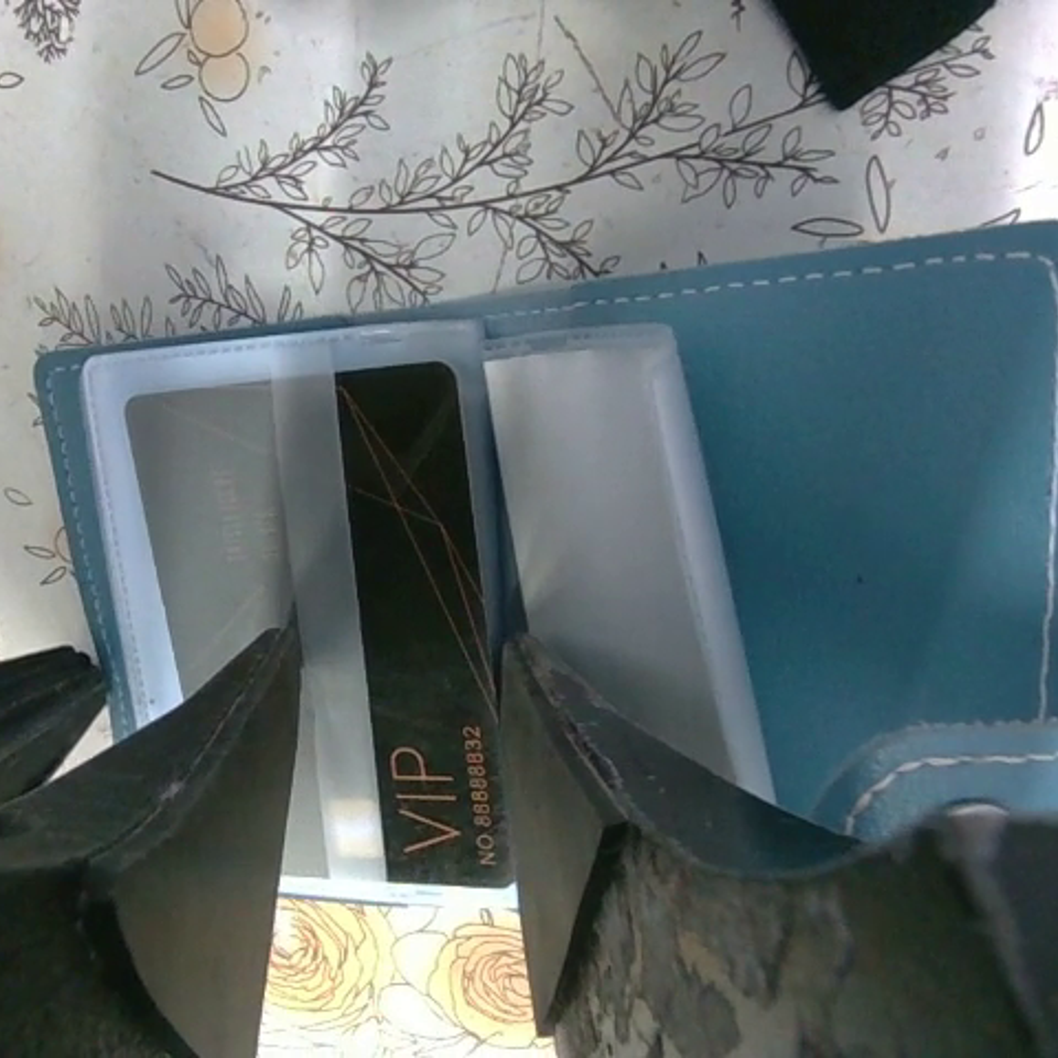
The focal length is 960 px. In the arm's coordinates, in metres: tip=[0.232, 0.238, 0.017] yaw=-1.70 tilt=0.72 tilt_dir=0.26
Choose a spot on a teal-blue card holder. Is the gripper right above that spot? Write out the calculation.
Teal-blue card holder: pixel (895, 362)
Spot straight below the gripper: (396, 656)
Error right in the image ≈ 0.066 m
Error up in the image ≈ 0.046 m
Image right, in the arm's axes = (cos(yaw), sin(yaw)) = (cos(-1.70), sin(-1.70)) = (-0.129, -0.992)
Image up, in the arm's axes = (-sin(yaw), cos(yaw)) = (0.992, -0.129)
Move = error right × image right + error up × image up = 0.066 × (-0.129, -0.992) + 0.046 × (0.992, -0.129) = (0.037, -0.071) m
New position = tip + move = (0.232, 0.238) + (0.037, -0.071) = (0.269, 0.167) m
Distance to move = √(0.037² + (-0.071)²) = 0.080 m
Lined up (within 0.02 m)? 0.080 ≥ 0.02, so no
